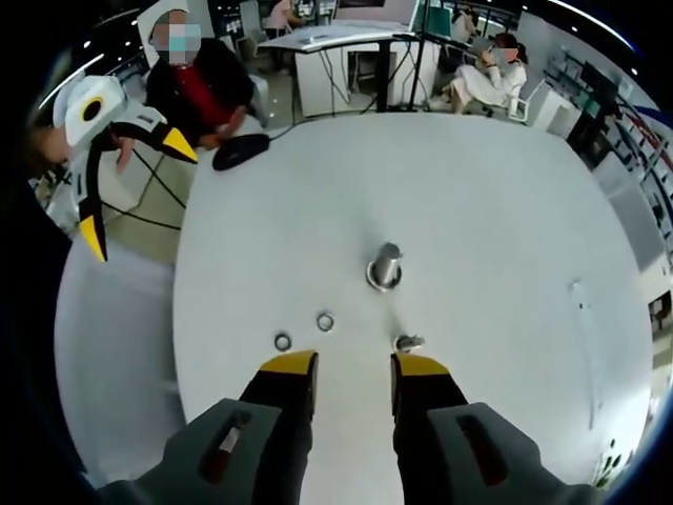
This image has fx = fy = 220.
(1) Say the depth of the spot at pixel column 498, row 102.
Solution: The depth is 44.5 in.
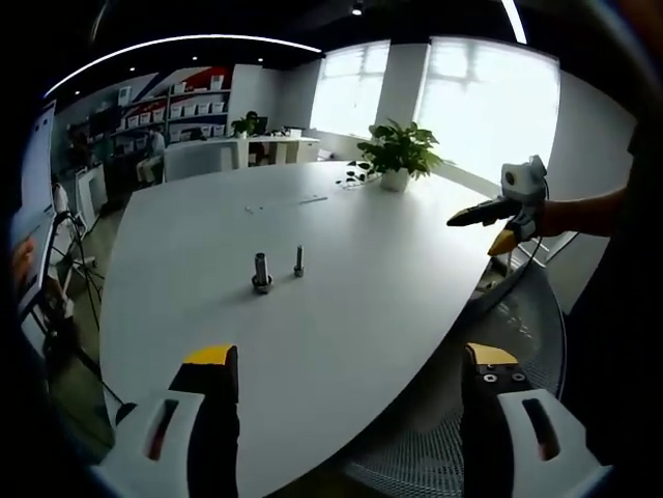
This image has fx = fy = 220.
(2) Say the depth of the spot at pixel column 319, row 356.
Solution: The depth is 10.5 in.
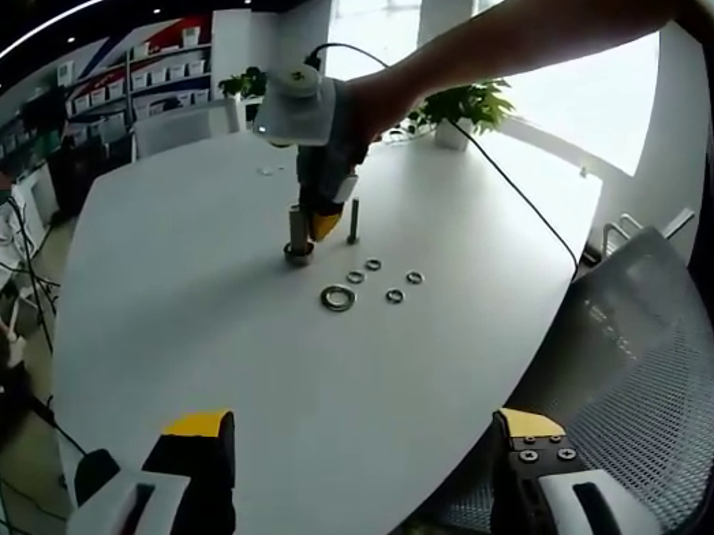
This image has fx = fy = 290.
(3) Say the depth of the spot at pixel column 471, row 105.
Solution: The depth is 32.7 in.
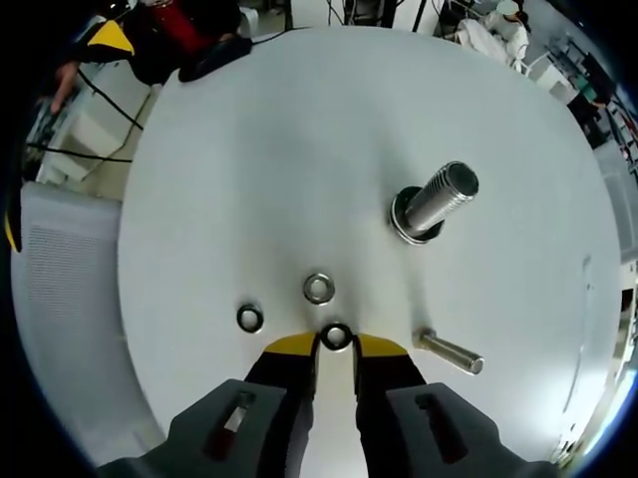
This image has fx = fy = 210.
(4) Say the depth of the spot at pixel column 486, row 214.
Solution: The depth is 5.4 in.
